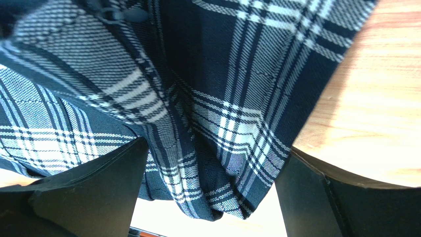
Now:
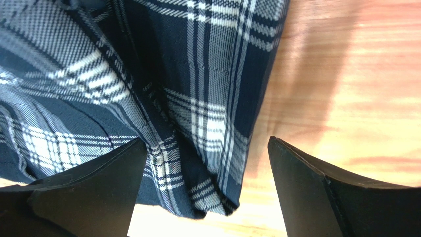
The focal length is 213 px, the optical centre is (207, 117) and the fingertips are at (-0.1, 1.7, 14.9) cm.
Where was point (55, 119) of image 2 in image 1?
[78, 114]
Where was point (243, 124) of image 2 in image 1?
[287, 131]
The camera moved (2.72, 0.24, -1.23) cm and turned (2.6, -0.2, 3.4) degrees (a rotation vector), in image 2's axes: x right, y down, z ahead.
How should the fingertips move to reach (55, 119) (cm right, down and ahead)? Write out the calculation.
Same point in image 1: (78, 114)
Lens distortion: small
With the camera's turn undone = (78, 114) rotated by (-2.6, 0.2, -3.4) degrees = (79, 131)
Shift in x = 79 − 55 = 24 px
Pixels from centre = 79 − 207 = -128 px
Depth = (focal length × move right − pixels from centre × move ahead) / shift = (213 × 2.72 − (-128) × (-1.23)) / 24 = (579.36 − 157.44) / 24 = 421.92 / 24 = 17.6 cm
Right of the camera ≈ -12.8 cm
Down from the camera ≈ 0.1 cm
From the fingertips = (right, down, depth) − fingertips = (-12.8, 0.1, 17.6) − (-0.1, 1.7, 14.9) = (-12.7, -1.6, 2.7) cm
Would closing now pinch that exact spot? no
